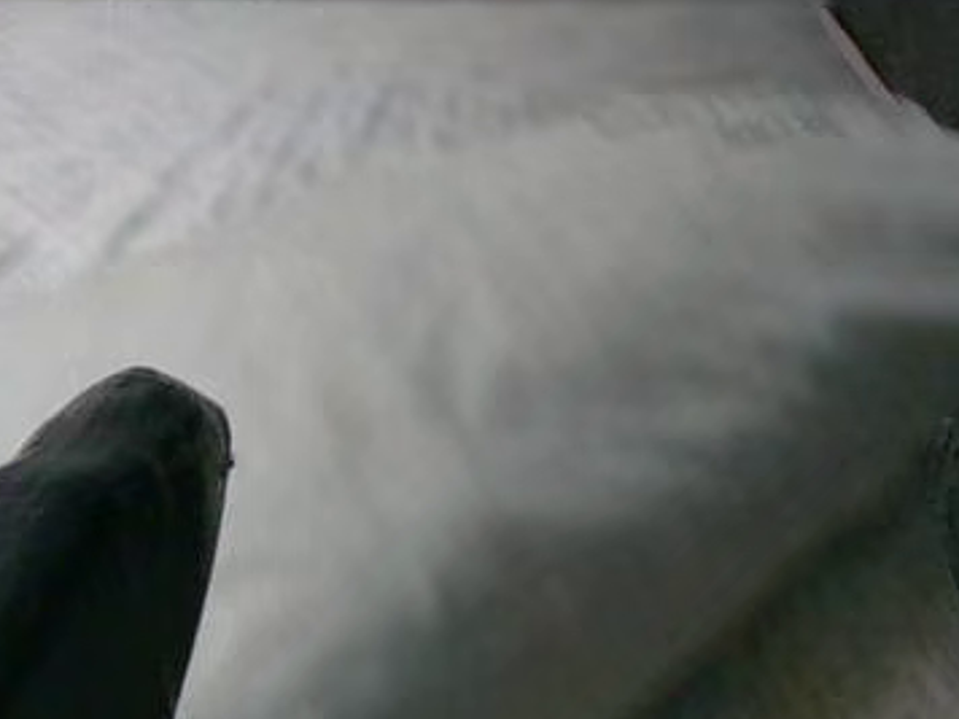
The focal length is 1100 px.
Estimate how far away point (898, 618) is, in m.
0.482
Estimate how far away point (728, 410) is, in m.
0.406
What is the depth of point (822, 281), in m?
0.458
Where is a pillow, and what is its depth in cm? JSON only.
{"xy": [553, 383], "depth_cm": 37.9}
